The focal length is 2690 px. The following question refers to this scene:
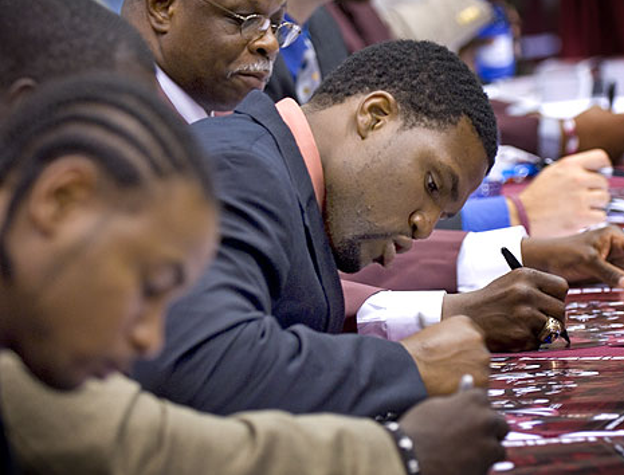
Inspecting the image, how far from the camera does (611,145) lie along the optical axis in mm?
6344

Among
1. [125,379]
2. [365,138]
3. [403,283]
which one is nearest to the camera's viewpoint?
[125,379]

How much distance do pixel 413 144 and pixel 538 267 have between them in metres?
1.06

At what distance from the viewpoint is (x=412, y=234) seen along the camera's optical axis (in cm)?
345

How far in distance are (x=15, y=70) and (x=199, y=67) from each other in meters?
1.57

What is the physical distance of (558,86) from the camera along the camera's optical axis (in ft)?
26.2

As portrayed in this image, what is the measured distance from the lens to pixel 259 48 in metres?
4.54

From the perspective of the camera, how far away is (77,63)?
2943 mm

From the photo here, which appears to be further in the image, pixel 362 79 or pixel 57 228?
pixel 362 79

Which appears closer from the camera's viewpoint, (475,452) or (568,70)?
(475,452)

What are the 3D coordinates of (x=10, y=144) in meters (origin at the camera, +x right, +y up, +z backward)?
(-0.23, 0.07, -2.05)

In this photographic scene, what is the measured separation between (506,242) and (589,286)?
0.55 ft

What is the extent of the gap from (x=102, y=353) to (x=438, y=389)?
944 millimetres

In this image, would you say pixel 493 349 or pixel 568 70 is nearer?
pixel 493 349

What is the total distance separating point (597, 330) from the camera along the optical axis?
390 centimetres

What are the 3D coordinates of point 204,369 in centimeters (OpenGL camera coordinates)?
(-11, -13, -272)

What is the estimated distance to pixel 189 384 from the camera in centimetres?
273

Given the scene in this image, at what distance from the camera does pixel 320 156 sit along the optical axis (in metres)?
3.50

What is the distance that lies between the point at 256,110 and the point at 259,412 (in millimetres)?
855

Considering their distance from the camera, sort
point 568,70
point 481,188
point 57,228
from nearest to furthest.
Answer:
point 57,228
point 481,188
point 568,70

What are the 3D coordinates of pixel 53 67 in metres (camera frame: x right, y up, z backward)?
(-0.28, 0.19, -2.95)

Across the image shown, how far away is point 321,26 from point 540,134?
0.58m

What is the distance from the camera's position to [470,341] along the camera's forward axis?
2.98 m
